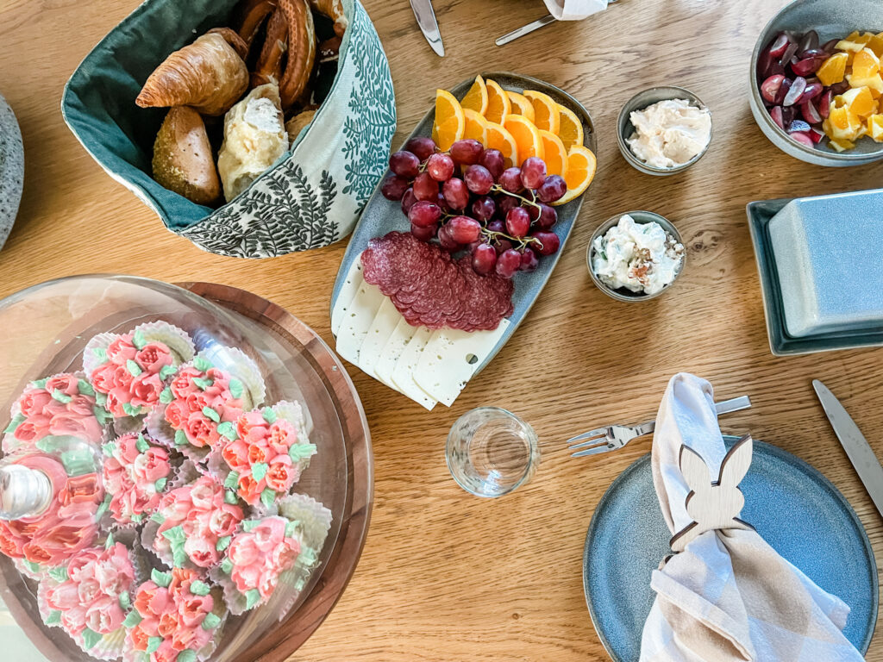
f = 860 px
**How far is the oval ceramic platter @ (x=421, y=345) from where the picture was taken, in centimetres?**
86.6 centimeters

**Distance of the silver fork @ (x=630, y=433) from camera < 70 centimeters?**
no

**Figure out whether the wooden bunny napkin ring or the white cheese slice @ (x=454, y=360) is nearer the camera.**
the wooden bunny napkin ring

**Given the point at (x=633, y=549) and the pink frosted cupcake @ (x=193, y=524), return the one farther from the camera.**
the point at (x=633, y=549)

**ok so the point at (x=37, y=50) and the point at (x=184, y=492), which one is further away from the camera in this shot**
the point at (x=37, y=50)

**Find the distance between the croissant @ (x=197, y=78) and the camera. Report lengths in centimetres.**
77.9 centimeters

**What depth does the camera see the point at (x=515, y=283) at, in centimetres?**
87.3 centimeters

